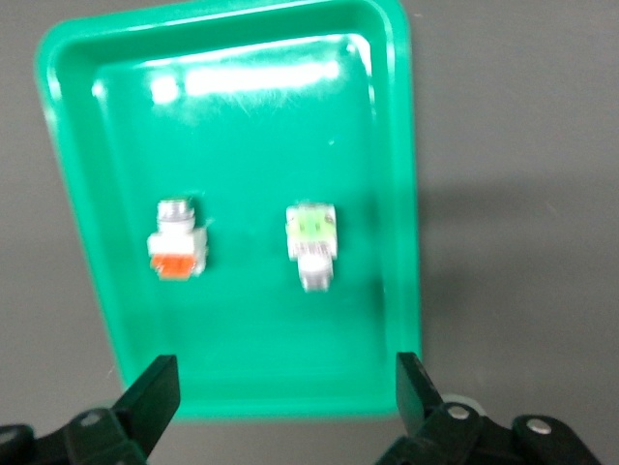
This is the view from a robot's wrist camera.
How far is the shallow green plastic tray near [86, 233] beyond where the jaws currently end, along the gripper axis?
Options: 14 centimetres | 30 centimetres
14 centimetres
Compute the x-y correction (gripper frame, no approach) needed to point the gripper at the shallow green plastic tray near [86, 233].
Options: left by 17 centimetres, up by 5 centimetres | right by 17 centimetres, up by 5 centimetres | left by 17 centimetres, down by 5 centimetres | right by 17 centimetres, down by 5 centimetres
left by 17 centimetres, up by 5 centimetres
